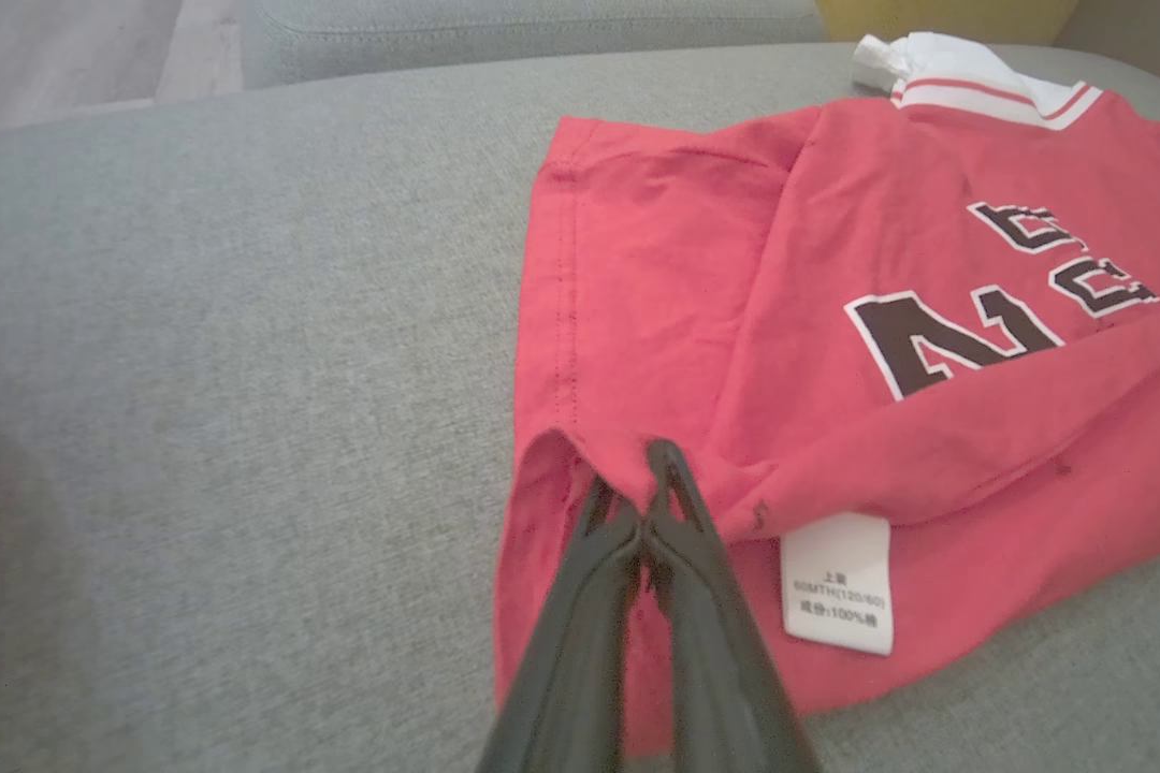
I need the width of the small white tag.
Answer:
2.6 centimeters
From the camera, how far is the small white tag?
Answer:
12.4 centimeters
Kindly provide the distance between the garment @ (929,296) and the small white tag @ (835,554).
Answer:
10.9 centimeters
